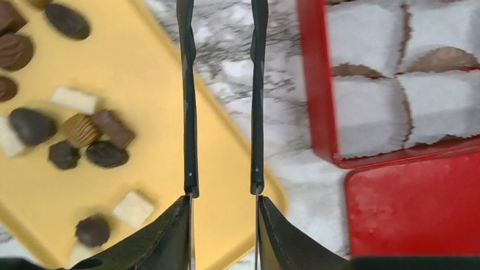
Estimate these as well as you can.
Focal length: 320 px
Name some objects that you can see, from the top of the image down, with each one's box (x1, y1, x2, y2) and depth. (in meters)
dark chocolate candy: [45, 3, 91, 40]; 0.256 m
white paper candy cup: [333, 77, 409, 158]; 0.298 m
white chocolate candy: [51, 86, 99, 115]; 0.263 m
dark chocolate candy: [9, 107, 57, 146]; 0.263 m
brown chocolate candy: [91, 110, 135, 149]; 0.266 m
brown chocolate candy: [61, 113, 100, 148]; 0.268 m
dark chocolate candy: [85, 141, 129, 168]; 0.275 m
dark chocolate candy: [49, 141, 80, 170]; 0.274 m
white chocolate candy: [113, 191, 155, 230]; 0.285 m
dark chocolate candy: [75, 214, 110, 247]; 0.281 m

